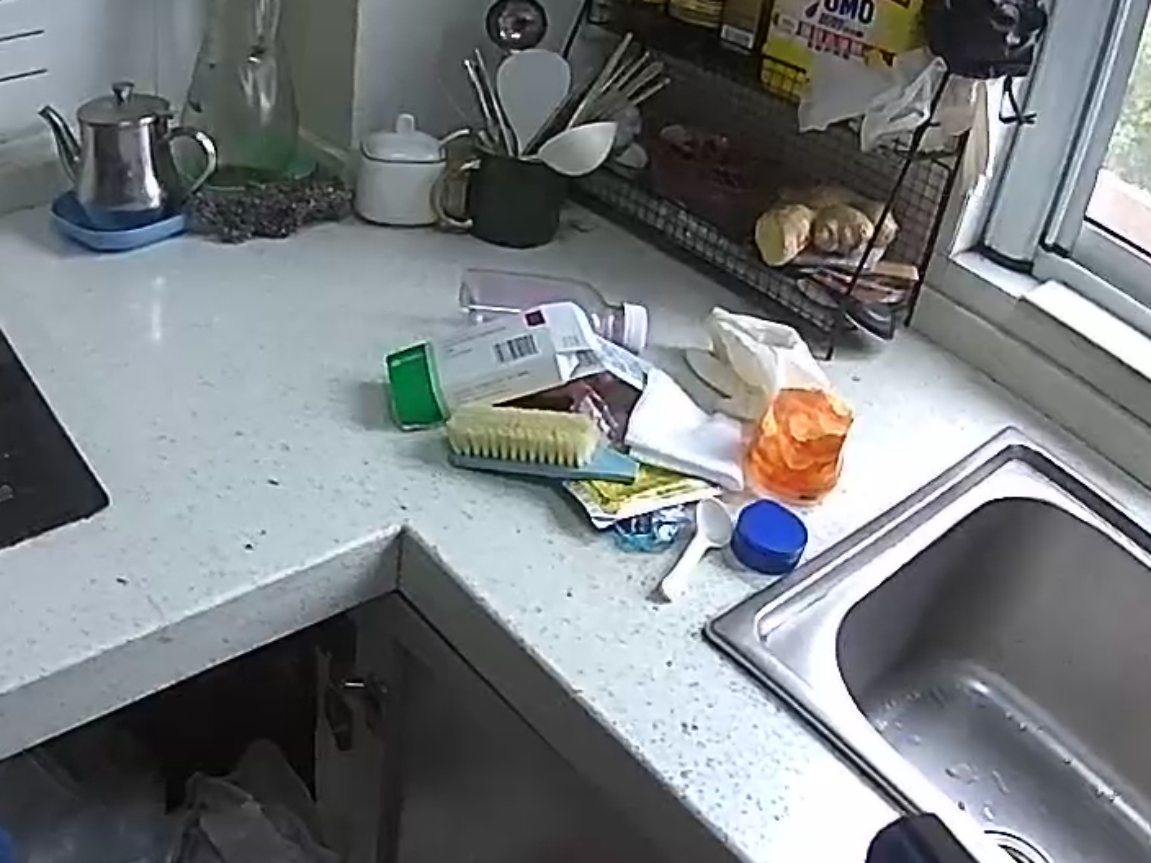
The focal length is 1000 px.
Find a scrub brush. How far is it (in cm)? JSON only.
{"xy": [492, 438], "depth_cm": 57.3}
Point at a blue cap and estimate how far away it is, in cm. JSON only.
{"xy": [764, 535], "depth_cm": 53.7}
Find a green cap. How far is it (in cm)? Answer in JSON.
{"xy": [411, 373], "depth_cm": 61.0}
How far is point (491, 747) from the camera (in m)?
0.564
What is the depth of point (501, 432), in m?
0.571
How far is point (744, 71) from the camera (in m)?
0.775
